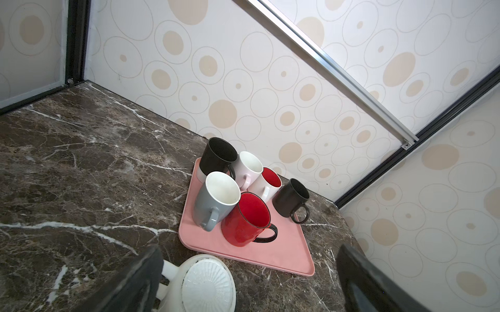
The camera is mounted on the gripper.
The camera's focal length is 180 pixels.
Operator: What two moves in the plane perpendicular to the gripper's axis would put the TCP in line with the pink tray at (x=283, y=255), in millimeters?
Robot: It's 95 mm to the right and 340 mm down in the gripper's frame.
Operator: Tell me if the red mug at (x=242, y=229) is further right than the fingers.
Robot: nope
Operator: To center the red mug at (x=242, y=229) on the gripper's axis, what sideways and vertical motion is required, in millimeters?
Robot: To center the red mug at (x=242, y=229) on the tool axis, the gripper moves 11 mm to the left and 203 mm down.
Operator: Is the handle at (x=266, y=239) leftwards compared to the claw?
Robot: nope
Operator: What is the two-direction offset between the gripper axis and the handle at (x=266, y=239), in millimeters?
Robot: To line the gripper up with the handle at (x=266, y=239) in its own frame, it should move 44 mm to the right and 262 mm down.
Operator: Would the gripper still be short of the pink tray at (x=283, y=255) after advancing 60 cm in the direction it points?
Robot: nope
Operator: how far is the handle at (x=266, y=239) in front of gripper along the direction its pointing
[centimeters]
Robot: 22.0 cm ahead.
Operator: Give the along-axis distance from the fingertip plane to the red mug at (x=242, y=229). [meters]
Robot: That'd be 0.197 m.
